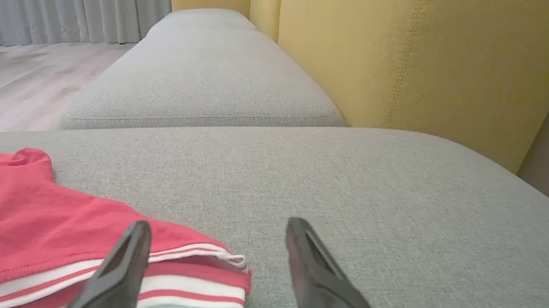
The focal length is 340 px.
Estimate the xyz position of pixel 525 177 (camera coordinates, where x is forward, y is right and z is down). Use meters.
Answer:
(0.689, 0.450, 0.047)

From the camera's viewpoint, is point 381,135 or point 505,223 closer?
point 505,223

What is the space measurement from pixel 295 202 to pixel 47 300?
0.197m

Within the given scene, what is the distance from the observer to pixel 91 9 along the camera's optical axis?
328.6 centimetres

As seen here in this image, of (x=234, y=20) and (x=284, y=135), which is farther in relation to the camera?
(x=234, y=20)

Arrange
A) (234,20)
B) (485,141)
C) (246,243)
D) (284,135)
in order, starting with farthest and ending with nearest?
(234,20) → (485,141) → (284,135) → (246,243)

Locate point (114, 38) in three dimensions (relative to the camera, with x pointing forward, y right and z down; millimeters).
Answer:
(3424, -1635, -1196)

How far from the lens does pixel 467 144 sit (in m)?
0.650

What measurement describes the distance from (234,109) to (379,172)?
0.339 m

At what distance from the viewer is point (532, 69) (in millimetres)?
604

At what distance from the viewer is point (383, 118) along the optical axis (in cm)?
65.5

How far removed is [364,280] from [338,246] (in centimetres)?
3.1

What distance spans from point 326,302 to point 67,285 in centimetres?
14.9

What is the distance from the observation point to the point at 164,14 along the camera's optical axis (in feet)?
11.319

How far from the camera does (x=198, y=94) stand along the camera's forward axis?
2.151 feet

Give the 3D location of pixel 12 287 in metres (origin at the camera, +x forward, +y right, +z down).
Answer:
(0.149, -0.137, 0.069)

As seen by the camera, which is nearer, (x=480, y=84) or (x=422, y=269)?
(x=422, y=269)

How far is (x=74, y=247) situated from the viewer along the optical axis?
18.3cm

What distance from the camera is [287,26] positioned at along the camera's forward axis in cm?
141.8

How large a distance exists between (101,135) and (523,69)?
0.632 metres

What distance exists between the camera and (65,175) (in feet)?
0.940

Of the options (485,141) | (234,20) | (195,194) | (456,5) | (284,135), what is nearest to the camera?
(195,194)

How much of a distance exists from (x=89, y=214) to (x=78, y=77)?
7.681ft
